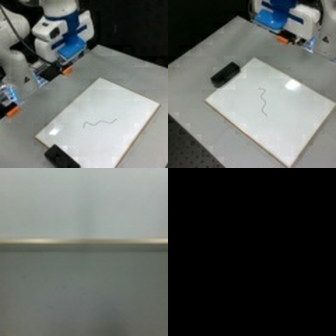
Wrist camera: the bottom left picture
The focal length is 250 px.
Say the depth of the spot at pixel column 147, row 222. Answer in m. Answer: approximately 0.301 m
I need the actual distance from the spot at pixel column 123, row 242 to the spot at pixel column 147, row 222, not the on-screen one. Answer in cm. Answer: approximately 3.7 cm
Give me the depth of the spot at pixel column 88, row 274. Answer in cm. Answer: approximately 33.8 cm
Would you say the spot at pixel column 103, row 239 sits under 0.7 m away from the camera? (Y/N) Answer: Y
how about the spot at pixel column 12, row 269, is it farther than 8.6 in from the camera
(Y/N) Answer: Y
